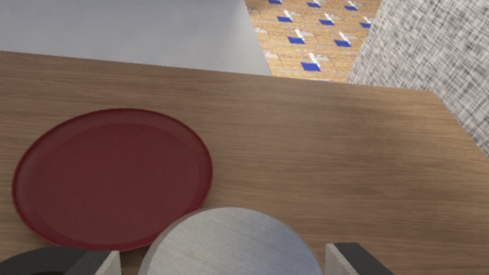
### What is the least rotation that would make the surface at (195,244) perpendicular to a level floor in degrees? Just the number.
90

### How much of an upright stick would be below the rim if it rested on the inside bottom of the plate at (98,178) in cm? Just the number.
1.0

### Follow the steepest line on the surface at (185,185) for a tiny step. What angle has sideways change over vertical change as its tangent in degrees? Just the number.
90

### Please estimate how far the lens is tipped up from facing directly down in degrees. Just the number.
49

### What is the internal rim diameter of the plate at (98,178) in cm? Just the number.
16.1

